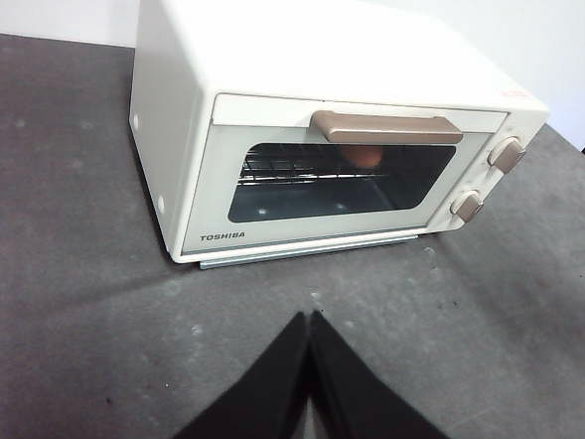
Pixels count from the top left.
1. Which is at less depth: the spot at 500,424 or the oven at 283,57? Tell me briefly.
The nearer one is the oven at 283,57.
2. Tell me the distance between the spot at 381,24 and the spot at 287,406. Report lengths in m. Tell me briefly.
Looks like 0.461 m.
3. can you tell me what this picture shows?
a white toshiba toaster oven with a brownish handle and two knobs sits closed on a dark grey surface, with a dark gripper poking in from the bottom.
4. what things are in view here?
a white toaster oven, a dark grey surface and a dark gripper at the bottom edge.
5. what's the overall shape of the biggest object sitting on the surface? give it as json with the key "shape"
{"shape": "rectangular box"}
6. depth check: the spot at 213,36 beyond the spot at 287,406? True or false?
true
